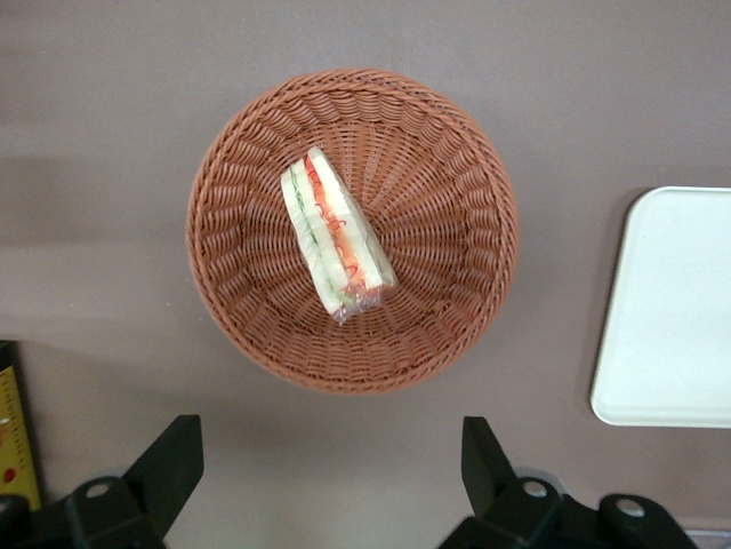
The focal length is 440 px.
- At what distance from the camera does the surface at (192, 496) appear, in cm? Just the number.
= 54.2
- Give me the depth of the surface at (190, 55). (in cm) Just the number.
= 39.7
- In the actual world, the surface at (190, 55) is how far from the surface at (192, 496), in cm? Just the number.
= 49.4
